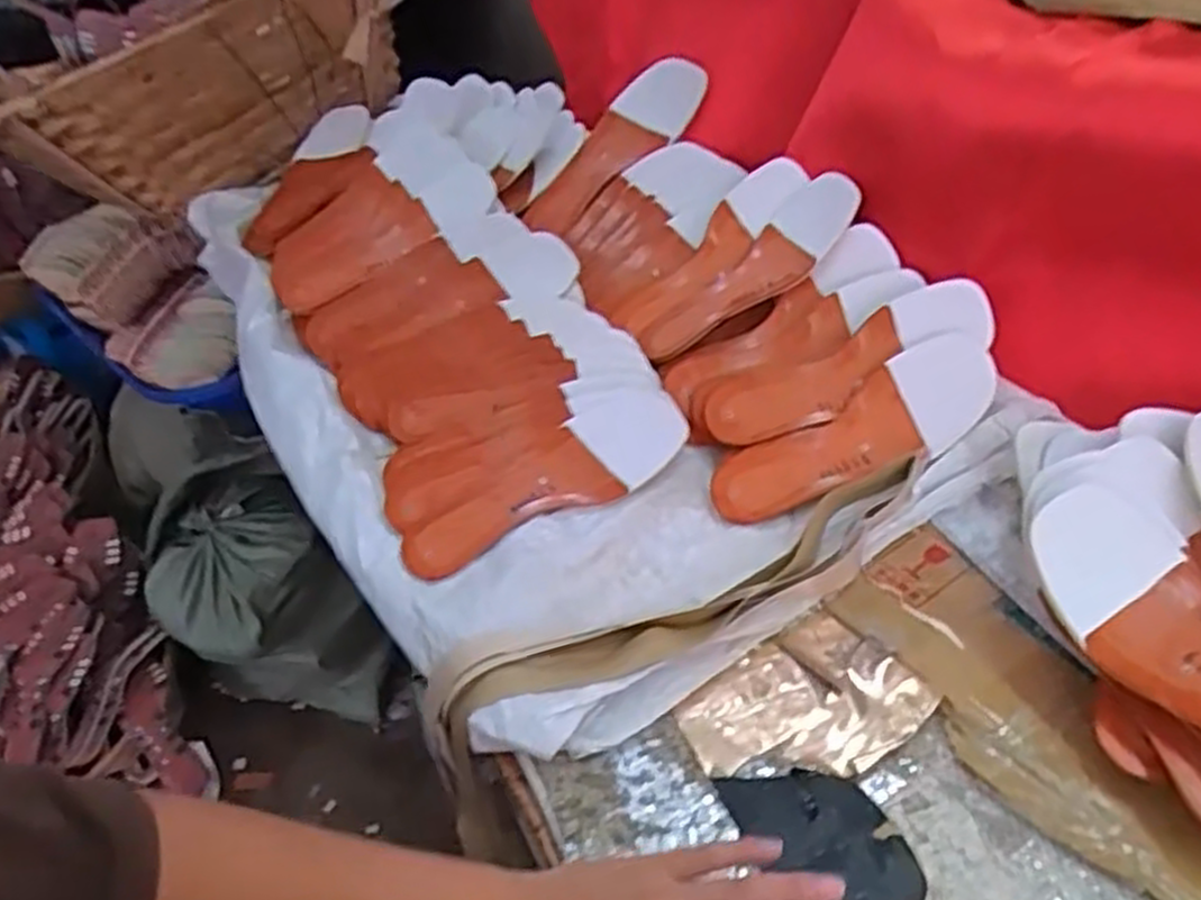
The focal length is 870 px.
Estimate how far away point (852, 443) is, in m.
0.652
